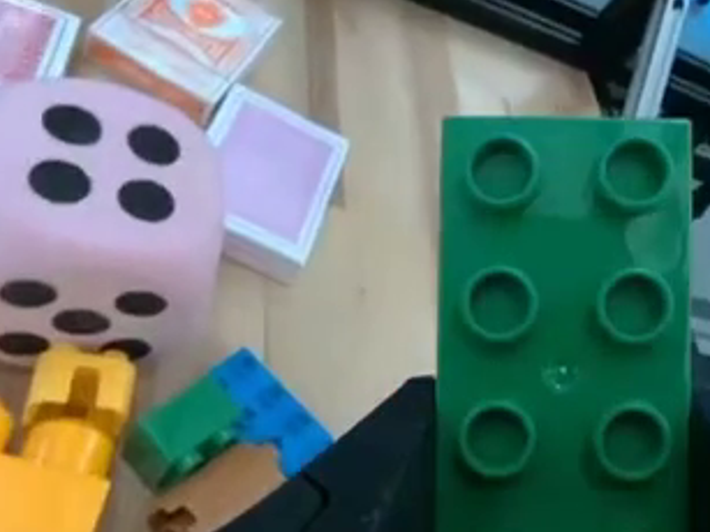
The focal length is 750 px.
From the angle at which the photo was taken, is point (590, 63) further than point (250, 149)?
Yes

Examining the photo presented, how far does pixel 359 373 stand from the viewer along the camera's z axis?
14.08 inches

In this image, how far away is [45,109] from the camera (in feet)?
0.880

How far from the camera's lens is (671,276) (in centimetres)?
8.7

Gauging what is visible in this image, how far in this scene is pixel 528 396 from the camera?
90 mm

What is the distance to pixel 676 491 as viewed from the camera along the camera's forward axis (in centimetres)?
8.6

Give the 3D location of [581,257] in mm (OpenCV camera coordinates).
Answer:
(28, -1, 90)

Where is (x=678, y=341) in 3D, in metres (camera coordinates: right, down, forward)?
(0.039, 0.009, 0.086)

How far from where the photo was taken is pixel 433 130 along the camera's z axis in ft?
1.593

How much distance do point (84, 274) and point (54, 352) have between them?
4.1 cm

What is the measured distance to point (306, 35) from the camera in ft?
1.588

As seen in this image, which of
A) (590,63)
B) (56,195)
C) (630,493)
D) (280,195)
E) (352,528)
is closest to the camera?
(352,528)

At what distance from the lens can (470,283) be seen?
90mm

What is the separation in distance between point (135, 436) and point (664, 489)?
0.226 metres

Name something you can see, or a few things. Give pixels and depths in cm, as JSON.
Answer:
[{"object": "pink die", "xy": [84, 234], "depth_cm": 24.8}]

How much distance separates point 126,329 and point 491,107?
33.5cm

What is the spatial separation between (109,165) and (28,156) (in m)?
0.023

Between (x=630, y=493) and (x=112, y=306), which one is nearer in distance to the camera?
(x=630, y=493)
